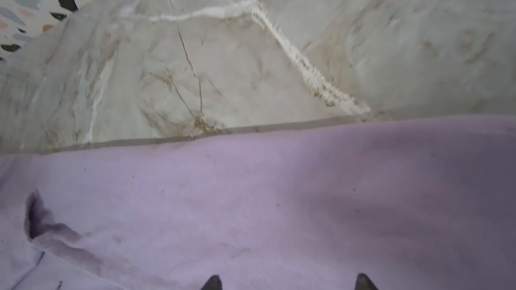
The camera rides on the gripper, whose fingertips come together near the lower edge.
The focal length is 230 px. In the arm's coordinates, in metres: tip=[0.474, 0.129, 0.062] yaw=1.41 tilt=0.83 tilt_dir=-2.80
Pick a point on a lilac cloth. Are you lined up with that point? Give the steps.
Lilac cloth: at (474, 210)
Spot straight below the gripper: (321, 266)
Gap right in the image ≈ 0.075 m
Gap up in the image ≈ 0.027 m
Image right, in the arm's axes = (cos(yaw), sin(yaw)) = (cos(1.41), sin(1.41)) = (0.160, 0.987)
Image up, in the arm's axes = (-sin(yaw), cos(yaw)) = (-0.987, 0.160)
Move = gap right · image right + gap up · image up = 0.075 · (0.160, 0.987) + 0.027 · (-0.987, 0.160) = (-0.015, 0.078) m
New position = tip + move = (0.474, 0.129) + (-0.015, 0.078) = (0.459, 0.207) m
Length of the move = √((-0.015)² + 0.078²) = 0.079 m
Lined up (within 0.02 m)? 0.079 ≥ 0.02, so no
